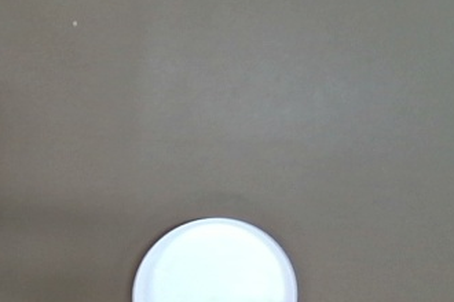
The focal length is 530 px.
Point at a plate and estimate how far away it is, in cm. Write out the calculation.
Position in the image: (215, 294)
Endpoints: (132, 297), (297, 297)
Size in the image = 297 - 132 = 165 px
Actual size: about 18.9 cm
Distance from the camera = focal length * actual size / size in the image = 530 * 18.9 / 165 = 60.7 cm
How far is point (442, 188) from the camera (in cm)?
60.1
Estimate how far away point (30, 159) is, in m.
0.599
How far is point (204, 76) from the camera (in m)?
0.584
